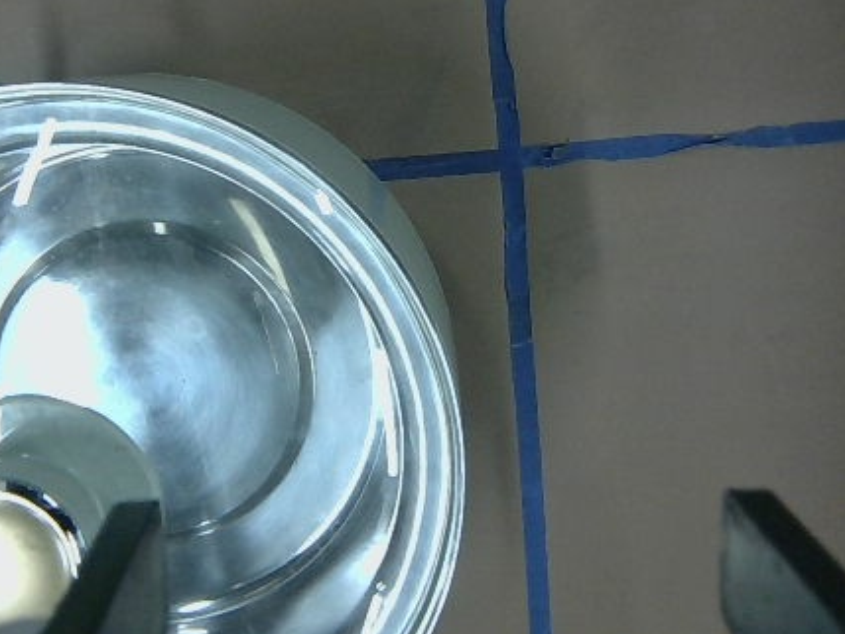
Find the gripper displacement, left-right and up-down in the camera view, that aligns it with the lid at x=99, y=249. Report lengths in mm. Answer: 120 millimeters to the left and 9 millimeters up.
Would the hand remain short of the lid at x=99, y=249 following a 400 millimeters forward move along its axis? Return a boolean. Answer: False
